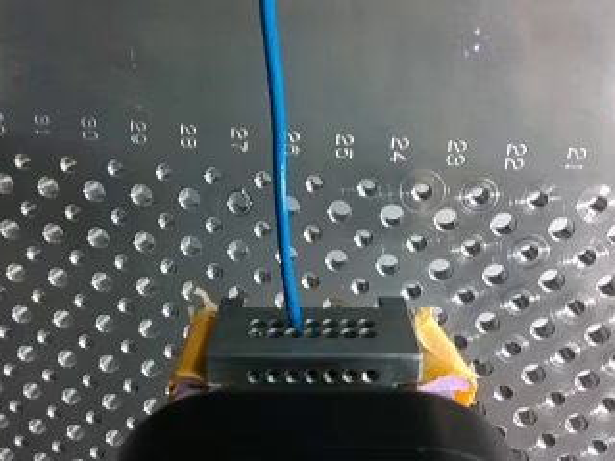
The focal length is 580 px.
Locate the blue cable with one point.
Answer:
(277, 164)

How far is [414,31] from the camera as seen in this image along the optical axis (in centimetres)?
19.8

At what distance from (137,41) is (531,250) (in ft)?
0.537

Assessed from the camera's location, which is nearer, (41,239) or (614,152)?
(614,152)

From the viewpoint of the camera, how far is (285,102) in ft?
0.695

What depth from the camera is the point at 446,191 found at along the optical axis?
0.213 m

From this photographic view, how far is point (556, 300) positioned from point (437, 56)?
10.1 cm

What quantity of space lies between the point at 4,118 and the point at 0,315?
0.091 m

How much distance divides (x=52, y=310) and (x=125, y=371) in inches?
1.66

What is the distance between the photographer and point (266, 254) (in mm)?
232

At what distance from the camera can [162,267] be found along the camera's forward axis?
24.1cm

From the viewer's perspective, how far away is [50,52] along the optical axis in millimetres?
220

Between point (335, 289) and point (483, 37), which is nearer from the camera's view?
point (483, 37)

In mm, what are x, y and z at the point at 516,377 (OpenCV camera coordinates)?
(83, 59, 231)

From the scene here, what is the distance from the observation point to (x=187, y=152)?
224 mm

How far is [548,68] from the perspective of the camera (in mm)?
195

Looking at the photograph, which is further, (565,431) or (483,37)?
(565,431)

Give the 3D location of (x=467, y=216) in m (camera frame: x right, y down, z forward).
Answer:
(0.059, -0.005, 0.214)
